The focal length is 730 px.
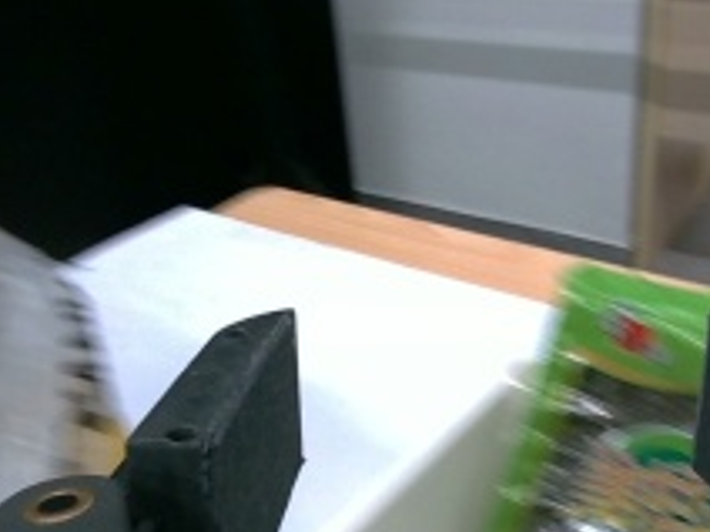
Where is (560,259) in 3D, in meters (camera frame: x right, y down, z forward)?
(0.148, -0.005, 0.509)

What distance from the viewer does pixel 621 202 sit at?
1465 millimetres

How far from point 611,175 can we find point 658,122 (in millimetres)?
141

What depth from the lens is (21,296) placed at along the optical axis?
9.10 inches

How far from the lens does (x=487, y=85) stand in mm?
1525

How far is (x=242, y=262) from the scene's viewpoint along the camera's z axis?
0.541 meters

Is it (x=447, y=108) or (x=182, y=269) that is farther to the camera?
(x=447, y=108)

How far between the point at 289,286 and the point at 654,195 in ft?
3.880

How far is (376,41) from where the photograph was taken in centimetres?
164.0

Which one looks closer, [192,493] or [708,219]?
[192,493]

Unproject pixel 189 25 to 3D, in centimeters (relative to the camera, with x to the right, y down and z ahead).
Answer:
(-32.4, -48.0, 153.9)

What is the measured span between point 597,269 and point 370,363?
7.66 inches

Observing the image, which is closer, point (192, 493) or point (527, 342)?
point (192, 493)

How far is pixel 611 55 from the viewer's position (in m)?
1.338

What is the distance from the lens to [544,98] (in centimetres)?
146.0

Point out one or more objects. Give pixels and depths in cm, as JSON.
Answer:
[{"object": "green snack packet", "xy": [637, 530], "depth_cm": 20.6}]

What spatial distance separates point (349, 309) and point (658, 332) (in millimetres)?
270

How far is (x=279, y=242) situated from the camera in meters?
0.558
